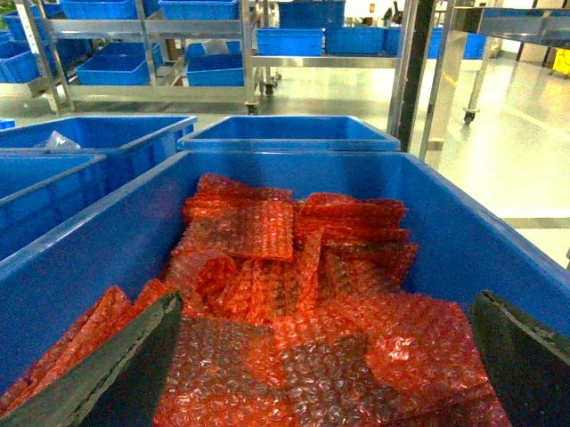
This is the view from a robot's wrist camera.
<question>Project the fingertip-to-blue tray at pixel (450, 222) vector onto the approach axis: how long is it, in centimeters?</question>
<answer>24.2 centimetres</answer>
<question>Which direction and how far sideways to align the fingertips with the blue tray at pixel (450, 222), in centimeters?</question>
<answer>15.1 centimetres right</answer>
